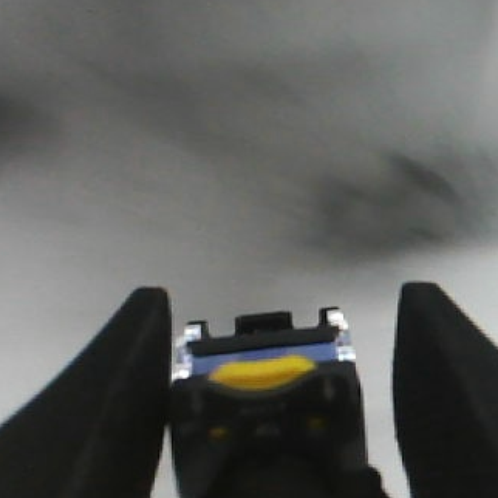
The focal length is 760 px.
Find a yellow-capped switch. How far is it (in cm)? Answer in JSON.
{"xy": [269, 373], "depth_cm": 10.6}
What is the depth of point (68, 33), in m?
0.20
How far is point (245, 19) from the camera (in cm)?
20.0
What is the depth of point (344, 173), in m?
0.20
